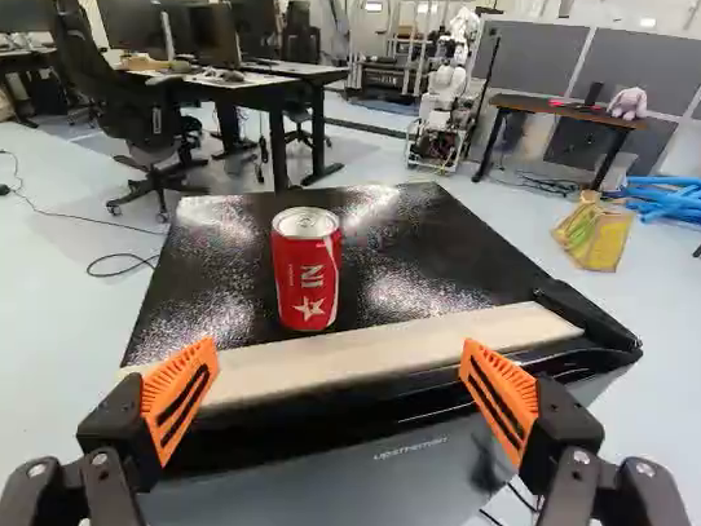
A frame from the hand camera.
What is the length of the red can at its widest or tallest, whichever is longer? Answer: About 4.5 inches.
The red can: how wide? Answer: About 2.2 inches.
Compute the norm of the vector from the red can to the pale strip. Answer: About 3.8 inches.
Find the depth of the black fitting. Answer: About 12.1 inches.
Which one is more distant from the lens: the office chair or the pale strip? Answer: The office chair.
